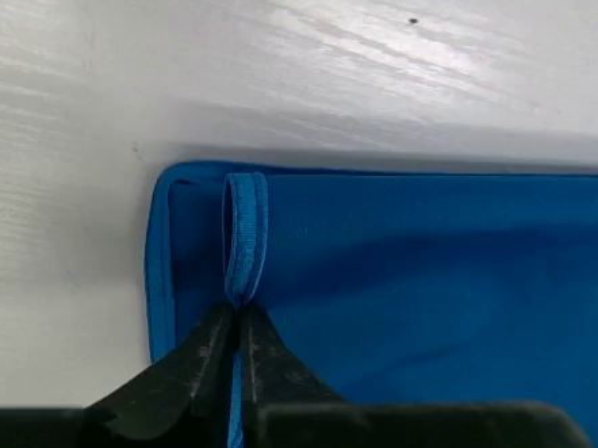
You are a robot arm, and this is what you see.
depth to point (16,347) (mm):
152
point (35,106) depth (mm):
130
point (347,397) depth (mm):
189
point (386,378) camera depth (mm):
191
